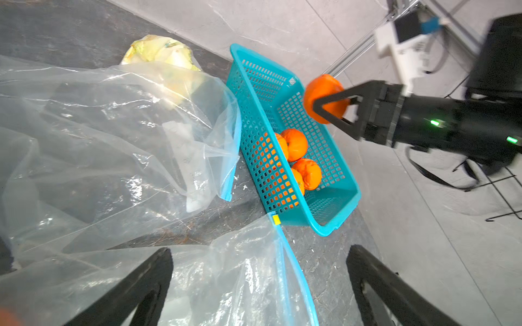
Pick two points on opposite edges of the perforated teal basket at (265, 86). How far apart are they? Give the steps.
Physical size ≈ 34.0 cm
Edge pixels: (230, 48), (331, 232)
Size in the image = √((331 − 230)² + (232 − 48)²) = 210 px
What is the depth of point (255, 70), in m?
0.423
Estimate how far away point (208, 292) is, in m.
0.222
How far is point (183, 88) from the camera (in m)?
0.297
